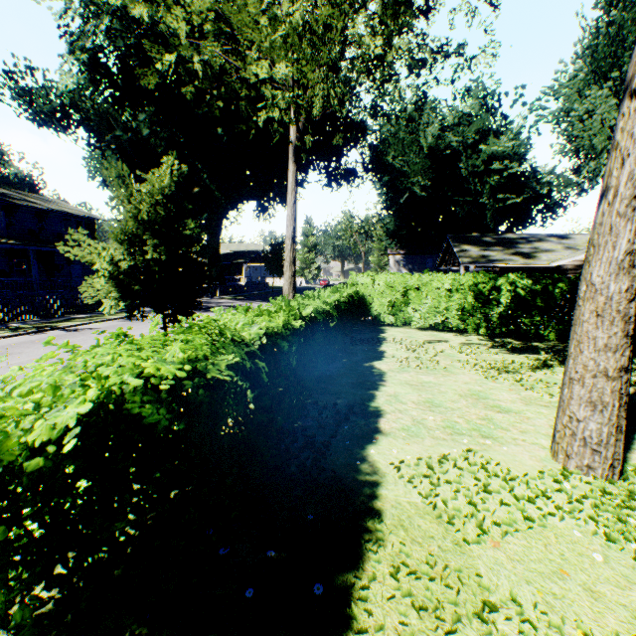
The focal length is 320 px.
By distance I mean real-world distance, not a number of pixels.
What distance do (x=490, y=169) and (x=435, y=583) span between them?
45.9 meters

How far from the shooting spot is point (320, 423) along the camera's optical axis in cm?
600

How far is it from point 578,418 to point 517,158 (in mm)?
42152

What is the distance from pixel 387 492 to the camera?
13.9ft

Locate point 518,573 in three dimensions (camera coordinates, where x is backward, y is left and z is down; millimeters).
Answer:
(-3117, -1963, 2508)

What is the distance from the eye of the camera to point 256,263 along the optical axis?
61312mm

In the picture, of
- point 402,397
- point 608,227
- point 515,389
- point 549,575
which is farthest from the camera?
point 515,389

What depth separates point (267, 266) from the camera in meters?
44.8

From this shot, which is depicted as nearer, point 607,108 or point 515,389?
point 515,389

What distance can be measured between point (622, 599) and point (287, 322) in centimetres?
471

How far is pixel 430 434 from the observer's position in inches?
229

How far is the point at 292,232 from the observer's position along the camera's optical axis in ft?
59.4

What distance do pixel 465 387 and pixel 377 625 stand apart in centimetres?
671

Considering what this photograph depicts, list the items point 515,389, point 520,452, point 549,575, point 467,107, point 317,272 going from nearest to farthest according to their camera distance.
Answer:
point 549,575, point 520,452, point 515,389, point 467,107, point 317,272

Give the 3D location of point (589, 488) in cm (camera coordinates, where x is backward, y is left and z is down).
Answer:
(-438, -374, 235)

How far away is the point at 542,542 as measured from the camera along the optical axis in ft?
11.5

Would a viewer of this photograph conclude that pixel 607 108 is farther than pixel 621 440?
Yes

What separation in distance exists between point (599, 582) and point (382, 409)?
406 centimetres

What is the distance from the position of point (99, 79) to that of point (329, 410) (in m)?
34.7

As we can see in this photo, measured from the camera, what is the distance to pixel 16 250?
87.7 feet

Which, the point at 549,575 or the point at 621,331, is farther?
the point at 621,331

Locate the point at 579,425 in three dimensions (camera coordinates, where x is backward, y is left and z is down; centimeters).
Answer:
(-467, -385, 158)

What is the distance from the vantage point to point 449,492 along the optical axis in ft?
14.0
